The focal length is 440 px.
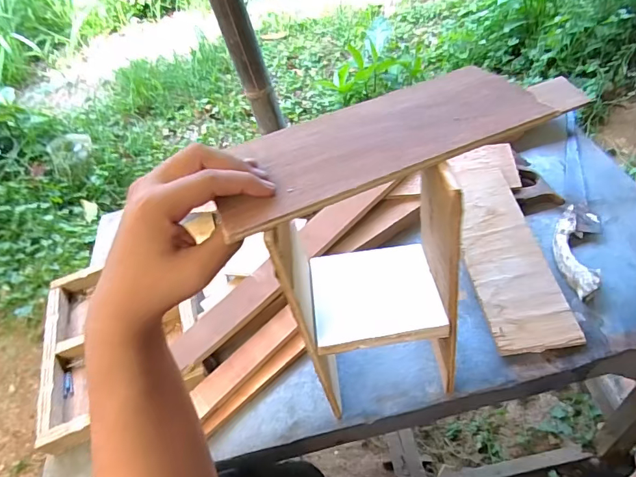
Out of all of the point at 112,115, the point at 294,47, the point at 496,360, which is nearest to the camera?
the point at 496,360

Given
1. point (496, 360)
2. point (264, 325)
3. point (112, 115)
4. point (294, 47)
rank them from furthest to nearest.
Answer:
point (294, 47) → point (112, 115) → point (264, 325) → point (496, 360)

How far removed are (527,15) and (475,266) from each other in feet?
5.129

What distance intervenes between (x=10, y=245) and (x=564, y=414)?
1778 mm

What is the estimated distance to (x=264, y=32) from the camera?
242.2 cm

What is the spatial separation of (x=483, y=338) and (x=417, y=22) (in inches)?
84.38

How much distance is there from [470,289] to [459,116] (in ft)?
0.977

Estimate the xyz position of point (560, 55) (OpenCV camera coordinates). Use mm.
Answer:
(895, -674, 1551)

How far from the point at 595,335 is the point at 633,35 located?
1.515 metres

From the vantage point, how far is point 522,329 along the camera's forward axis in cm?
53.7

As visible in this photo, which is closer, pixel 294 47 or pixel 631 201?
pixel 631 201

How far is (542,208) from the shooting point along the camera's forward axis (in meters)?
0.678

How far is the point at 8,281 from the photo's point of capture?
148.8 centimetres

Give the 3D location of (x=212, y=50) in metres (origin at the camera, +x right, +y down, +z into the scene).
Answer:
(-0.527, -0.943, 2.227)

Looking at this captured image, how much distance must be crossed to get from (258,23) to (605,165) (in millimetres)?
2203

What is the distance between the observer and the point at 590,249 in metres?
0.607

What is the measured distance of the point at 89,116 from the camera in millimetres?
2112

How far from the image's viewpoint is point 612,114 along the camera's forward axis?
4.754ft

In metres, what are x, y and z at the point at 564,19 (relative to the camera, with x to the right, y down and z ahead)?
(0.887, -0.787, 1.516)

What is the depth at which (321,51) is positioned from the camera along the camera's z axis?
7.448ft

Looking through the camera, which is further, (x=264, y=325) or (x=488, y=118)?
(x=264, y=325)

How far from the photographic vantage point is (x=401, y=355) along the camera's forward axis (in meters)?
0.583

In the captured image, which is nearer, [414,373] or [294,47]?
[414,373]
